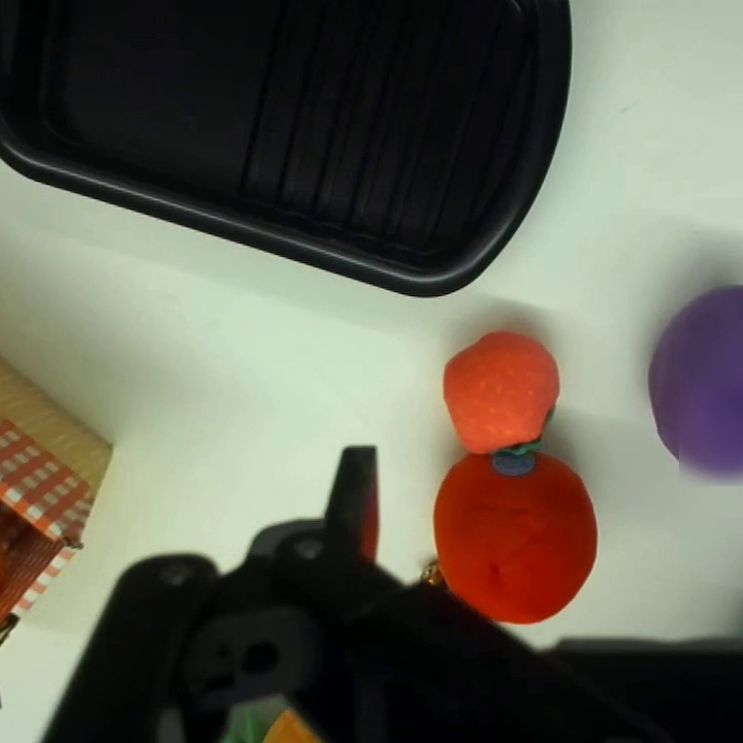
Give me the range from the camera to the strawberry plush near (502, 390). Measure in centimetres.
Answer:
Somewhere near 34.1 cm.
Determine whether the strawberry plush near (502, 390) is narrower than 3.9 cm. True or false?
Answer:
false
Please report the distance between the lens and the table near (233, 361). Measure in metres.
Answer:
Around 0.392 m.
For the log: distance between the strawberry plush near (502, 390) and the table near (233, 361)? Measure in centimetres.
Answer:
I'd say 14.4 cm.
